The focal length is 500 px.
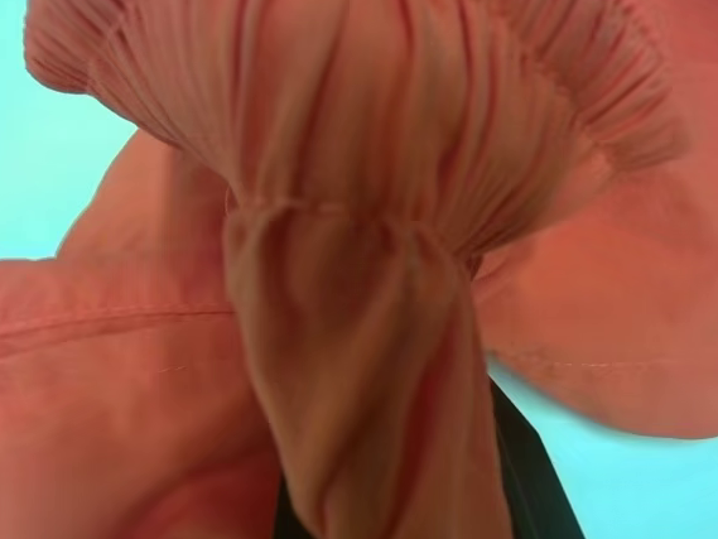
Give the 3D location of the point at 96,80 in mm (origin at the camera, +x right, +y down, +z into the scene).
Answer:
(-35, -25, 66)

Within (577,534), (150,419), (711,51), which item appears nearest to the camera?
(577,534)

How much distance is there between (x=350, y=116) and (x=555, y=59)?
0.027 metres

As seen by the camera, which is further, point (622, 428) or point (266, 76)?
point (622, 428)

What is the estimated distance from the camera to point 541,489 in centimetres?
6.2

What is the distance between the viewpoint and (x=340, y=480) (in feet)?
0.208

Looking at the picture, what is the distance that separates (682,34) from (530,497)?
0.120 meters

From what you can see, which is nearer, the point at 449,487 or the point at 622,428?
the point at 449,487

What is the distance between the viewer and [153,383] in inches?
3.39

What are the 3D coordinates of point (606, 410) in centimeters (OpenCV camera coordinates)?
(5.3, 3.0, 10.7)

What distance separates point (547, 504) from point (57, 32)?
0.084m

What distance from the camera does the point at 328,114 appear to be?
68mm

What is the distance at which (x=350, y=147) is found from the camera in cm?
6.8

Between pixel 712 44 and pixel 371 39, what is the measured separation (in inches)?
4.27

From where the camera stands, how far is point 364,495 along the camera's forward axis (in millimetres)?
62

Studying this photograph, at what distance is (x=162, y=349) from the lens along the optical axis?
8.9 cm

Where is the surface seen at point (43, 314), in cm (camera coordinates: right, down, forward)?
(-5.7, 0.8, 8.9)

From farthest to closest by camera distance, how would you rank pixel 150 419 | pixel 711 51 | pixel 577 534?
pixel 711 51 > pixel 150 419 > pixel 577 534

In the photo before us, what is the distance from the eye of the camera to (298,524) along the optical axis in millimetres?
63

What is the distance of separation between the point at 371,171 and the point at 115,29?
36 millimetres

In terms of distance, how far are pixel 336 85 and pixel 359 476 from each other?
0.051m

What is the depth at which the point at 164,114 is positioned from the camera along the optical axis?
0.067m
